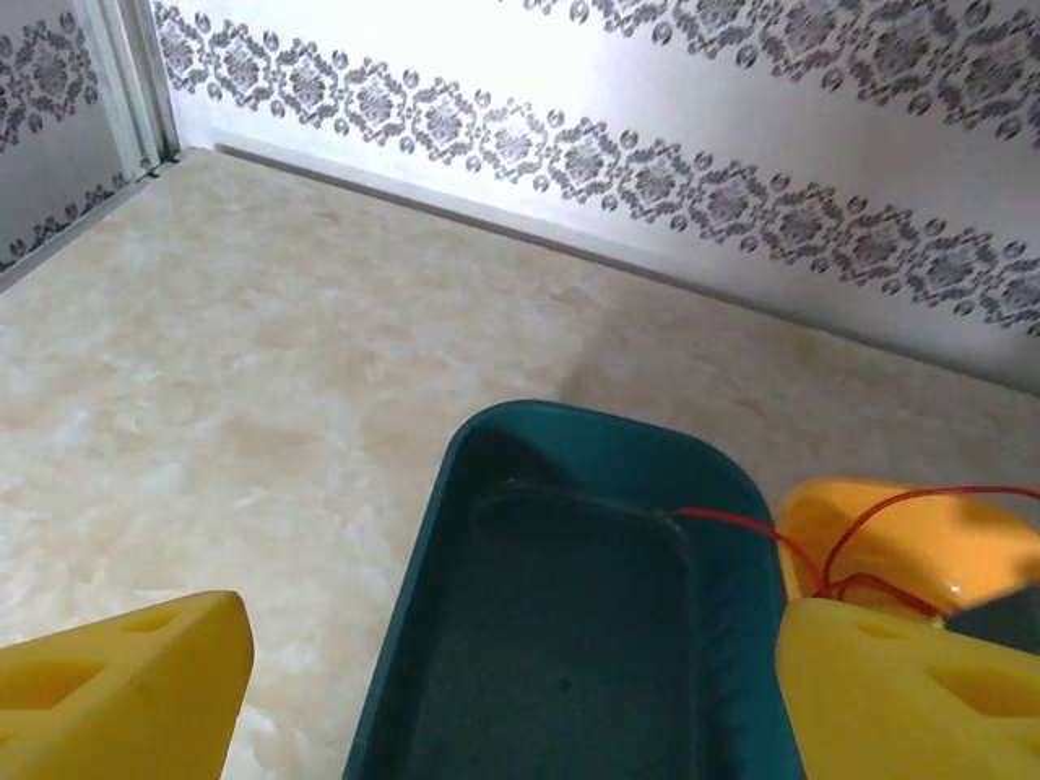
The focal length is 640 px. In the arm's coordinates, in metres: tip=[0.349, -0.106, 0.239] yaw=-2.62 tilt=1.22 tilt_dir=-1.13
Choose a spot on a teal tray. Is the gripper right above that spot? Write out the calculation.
Teal tray: at (488, 431)
Spot straight below the gripper: below the picture
Offset right in the picture ≈ 0.020 m
Offset up in the picture ≈ 0.175 m
Picture right, in the arm's axes = (cos(yaw), sin(yaw)) = (cos(-2.62), sin(-2.62)) = (-0.867, -0.498)
Picture up, in the arm's axes = (-sin(yaw), cos(yaw)) = (0.498, -0.867)
Move = offset right × picture right + offset up × picture up = 0.020 × (-0.867, -0.498) + 0.175 × (0.498, -0.867) = (0.070, -0.162) m
Target = tip + move = (0.349, -0.106) + (0.070, -0.162) = (0.419, -0.268) m
Distance to move = √(0.070² + (-0.162)²) = 0.176 m
Lined up (within 0.02 m)? 0.176 ≥ 0.02, so no
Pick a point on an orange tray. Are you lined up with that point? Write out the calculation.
Orange tray: at (910, 537)
Spot straight below the gripper: below the picture
Offset right in the picture ≈ 0.268 m
Offset up in the picture ≈ 0.151 m
Picture right, in the arm's axes = (cos(yaw), sin(yaw)) = (cos(-2.62), sin(-2.62)) = (-0.867, -0.498)
Picture up, in the arm's axes = (-sin(yaw), cos(yaw)) = (0.498, -0.867)
Move = offset right × picture right + offset up × picture up = 0.268 × (-0.867, -0.498) + 0.151 × (0.498, -0.867) = (-0.157, -0.264) m
Target = tip + move = (0.349, -0.106) + (-0.157, -0.264) = (0.192, -0.370) m
Distance to move = √((-0.157)² + (-0.264)²) = 0.307 m
Lined up (within 0.02 m)? 0.307 ≥ 0.02, so no
